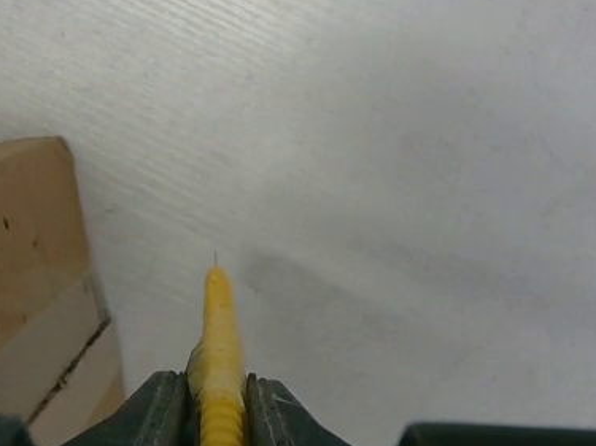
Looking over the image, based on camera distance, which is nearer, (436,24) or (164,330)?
(436,24)

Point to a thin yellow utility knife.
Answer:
(220, 327)

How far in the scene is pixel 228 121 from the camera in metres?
0.216

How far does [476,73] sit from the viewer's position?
0.212 metres

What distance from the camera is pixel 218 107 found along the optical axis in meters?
0.214

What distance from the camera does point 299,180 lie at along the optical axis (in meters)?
0.223

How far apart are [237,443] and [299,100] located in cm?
13.6

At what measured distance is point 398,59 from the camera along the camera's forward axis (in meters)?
0.210

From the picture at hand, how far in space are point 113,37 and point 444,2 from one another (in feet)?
0.363

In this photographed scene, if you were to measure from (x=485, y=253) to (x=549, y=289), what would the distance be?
0.026 m

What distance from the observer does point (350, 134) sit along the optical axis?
0.218 meters

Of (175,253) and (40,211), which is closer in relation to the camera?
(40,211)

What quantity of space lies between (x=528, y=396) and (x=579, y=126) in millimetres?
101

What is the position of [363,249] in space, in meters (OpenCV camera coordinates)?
(0.023, 0.009, 0.231)

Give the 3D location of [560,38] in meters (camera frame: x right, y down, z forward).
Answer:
(0.084, -0.060, 0.209)

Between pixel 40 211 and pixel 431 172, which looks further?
pixel 431 172

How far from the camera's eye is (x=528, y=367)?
245 mm

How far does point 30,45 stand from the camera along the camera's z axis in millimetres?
207
